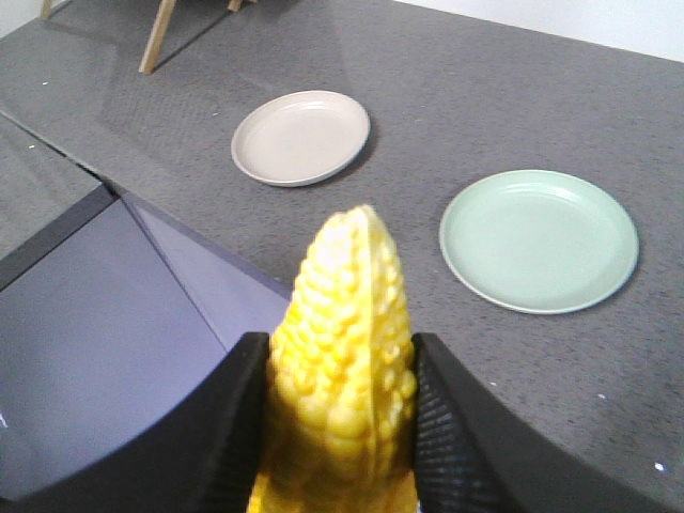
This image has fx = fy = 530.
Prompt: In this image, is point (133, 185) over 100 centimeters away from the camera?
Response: nope

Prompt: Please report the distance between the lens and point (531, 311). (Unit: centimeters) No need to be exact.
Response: I'd say 52 centimeters.

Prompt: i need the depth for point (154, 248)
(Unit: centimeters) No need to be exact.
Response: Looks like 93 centimeters.

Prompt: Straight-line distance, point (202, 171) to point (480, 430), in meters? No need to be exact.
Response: 0.75 meters or so.

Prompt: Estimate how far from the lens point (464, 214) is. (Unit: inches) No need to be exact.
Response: Estimated at 25 inches.

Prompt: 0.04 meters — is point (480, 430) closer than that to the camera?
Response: nope

